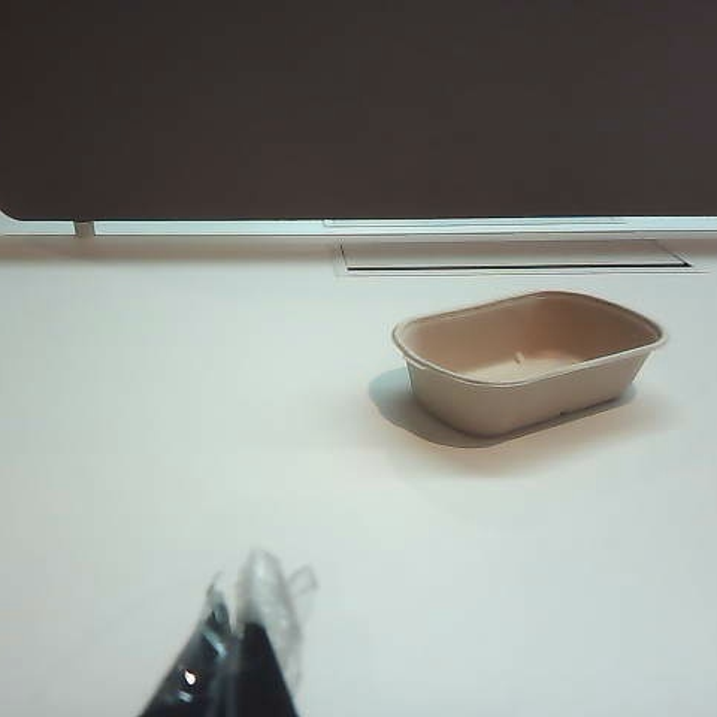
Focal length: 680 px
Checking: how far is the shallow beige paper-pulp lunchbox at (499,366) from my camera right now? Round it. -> It's 52 cm away.
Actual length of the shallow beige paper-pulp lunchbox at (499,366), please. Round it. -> Looks like 18 cm.
